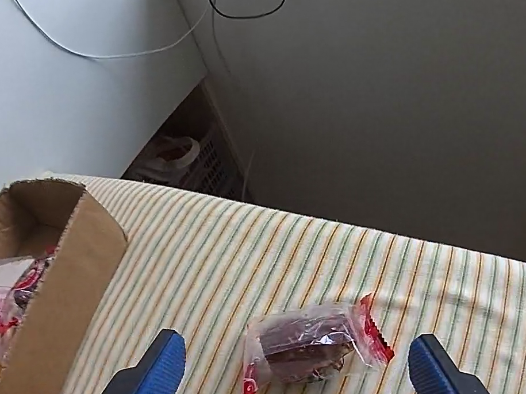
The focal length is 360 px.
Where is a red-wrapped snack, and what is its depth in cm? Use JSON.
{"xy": [303, 346], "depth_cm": 15.5}
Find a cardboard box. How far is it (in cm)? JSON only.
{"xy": [38, 214], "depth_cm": 29.5}
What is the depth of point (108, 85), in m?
0.46
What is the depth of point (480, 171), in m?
0.57
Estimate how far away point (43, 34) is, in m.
0.32
